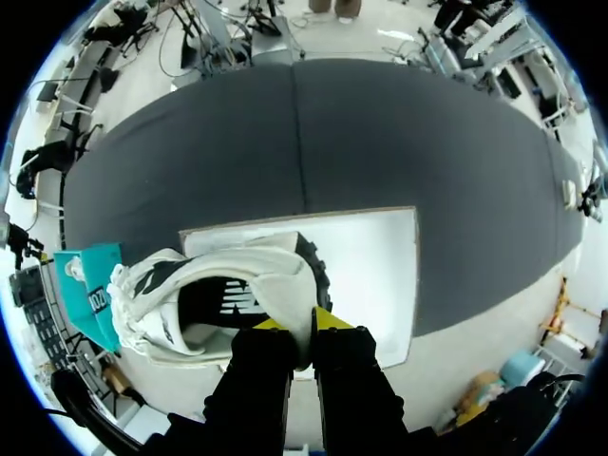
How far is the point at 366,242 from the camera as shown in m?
0.282

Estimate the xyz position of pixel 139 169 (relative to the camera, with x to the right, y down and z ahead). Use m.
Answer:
(-0.443, -0.170, 0.381)

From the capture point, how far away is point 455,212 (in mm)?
363

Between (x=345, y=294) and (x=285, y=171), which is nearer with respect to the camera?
(x=345, y=294)

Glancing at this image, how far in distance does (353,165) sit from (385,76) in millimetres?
265

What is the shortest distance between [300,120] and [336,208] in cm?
19.5

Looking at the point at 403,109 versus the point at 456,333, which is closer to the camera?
the point at 403,109

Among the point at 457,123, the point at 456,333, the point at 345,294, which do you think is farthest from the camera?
the point at 456,333

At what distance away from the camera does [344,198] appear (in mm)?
371

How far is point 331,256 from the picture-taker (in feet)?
0.939

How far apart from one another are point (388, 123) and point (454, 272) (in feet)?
1.215

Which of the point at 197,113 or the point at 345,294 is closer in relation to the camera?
the point at 345,294

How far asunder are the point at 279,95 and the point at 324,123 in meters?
0.120

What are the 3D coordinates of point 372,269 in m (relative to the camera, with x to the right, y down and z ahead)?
(0.102, 0.054, 0.287)

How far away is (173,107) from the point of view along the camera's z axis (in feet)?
1.193

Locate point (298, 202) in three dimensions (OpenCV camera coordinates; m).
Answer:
(-0.011, -0.057, 0.375)

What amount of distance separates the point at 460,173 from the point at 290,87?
0.437 m

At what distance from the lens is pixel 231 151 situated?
0.371m

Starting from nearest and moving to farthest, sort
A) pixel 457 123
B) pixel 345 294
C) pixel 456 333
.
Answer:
pixel 345 294 < pixel 457 123 < pixel 456 333

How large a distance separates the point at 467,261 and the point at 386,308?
0.284 metres

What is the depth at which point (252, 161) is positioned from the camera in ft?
1.220

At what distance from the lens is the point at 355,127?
1.176 feet

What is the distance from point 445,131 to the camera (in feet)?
1.142
